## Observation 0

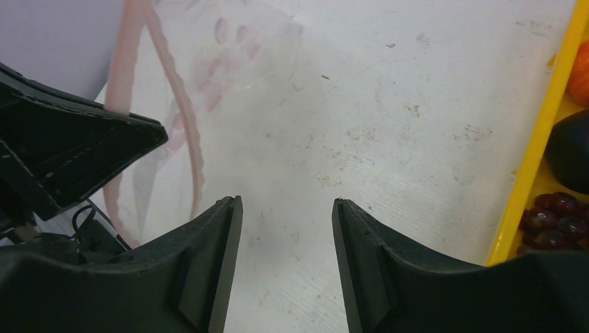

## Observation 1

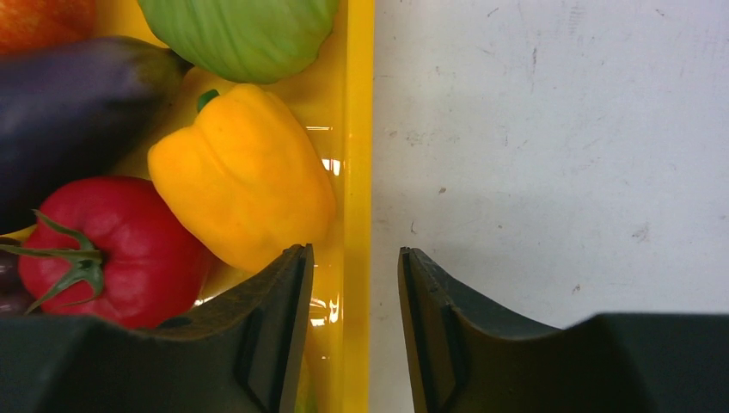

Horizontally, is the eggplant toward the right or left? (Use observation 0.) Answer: right
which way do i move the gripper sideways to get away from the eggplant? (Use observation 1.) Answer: right
